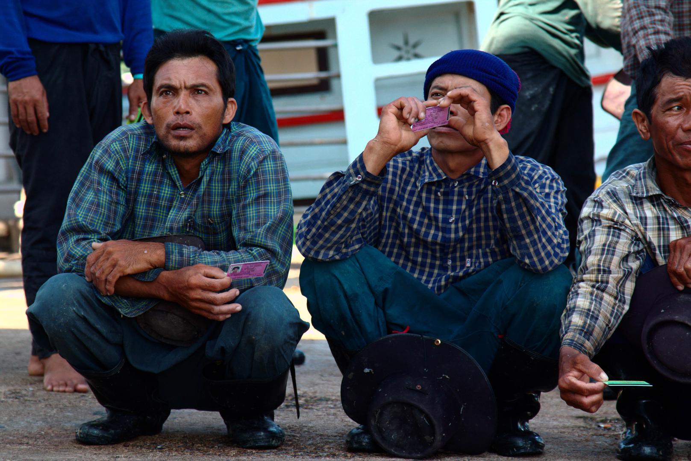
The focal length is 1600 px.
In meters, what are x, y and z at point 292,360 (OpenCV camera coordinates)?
(-0.17, 0.41, 5.07)

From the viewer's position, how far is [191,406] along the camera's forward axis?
5.31m

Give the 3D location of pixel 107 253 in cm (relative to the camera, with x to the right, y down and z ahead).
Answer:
(-74, 7, 498)

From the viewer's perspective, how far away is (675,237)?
16.6 feet

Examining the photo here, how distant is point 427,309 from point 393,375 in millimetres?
508

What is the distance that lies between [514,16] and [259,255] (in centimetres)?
379

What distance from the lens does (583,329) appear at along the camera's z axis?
476 cm

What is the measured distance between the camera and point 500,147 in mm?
4988

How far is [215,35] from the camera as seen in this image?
7523 millimetres

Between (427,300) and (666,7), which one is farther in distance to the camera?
(666,7)

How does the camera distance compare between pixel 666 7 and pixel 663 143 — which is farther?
pixel 666 7

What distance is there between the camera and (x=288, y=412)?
6215 mm

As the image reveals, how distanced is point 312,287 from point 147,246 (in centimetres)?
56

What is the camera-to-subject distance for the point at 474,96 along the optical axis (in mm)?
5156

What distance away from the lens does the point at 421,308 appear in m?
5.22

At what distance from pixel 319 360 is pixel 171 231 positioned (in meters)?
3.01

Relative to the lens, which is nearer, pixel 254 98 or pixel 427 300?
pixel 427 300

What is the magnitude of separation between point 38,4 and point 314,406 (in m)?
2.08

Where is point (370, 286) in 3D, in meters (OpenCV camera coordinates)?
(0.08, 0.18, 5.20)

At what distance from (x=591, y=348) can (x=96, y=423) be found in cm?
158

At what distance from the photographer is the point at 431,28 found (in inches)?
682
